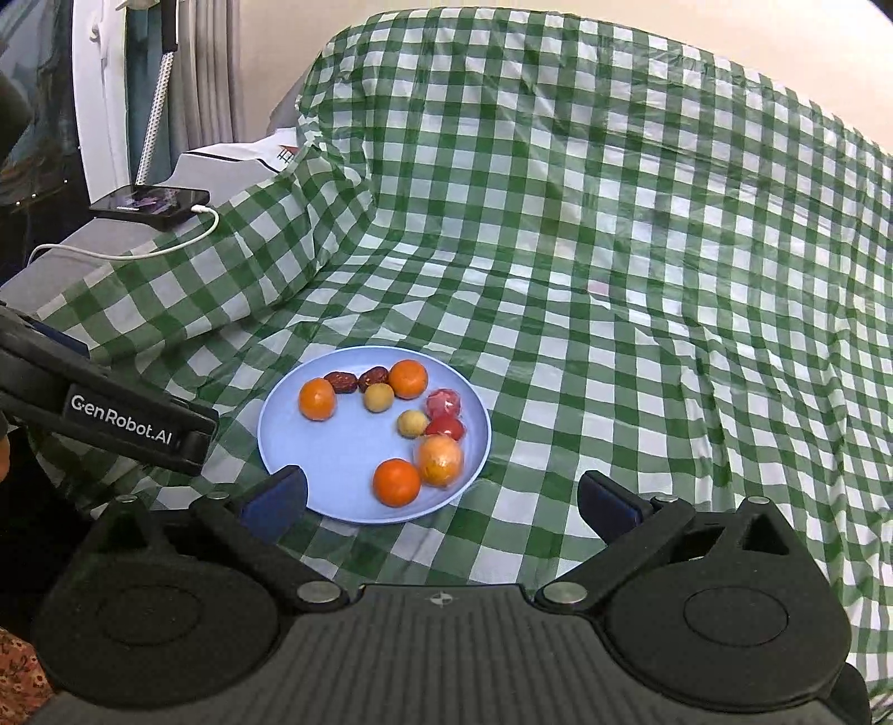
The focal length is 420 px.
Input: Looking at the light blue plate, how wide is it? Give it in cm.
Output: roughly 19.6 centimeters
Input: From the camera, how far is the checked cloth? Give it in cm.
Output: roughly 57.9 centimeters
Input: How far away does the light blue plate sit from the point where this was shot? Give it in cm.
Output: roughly 34.2 centimeters
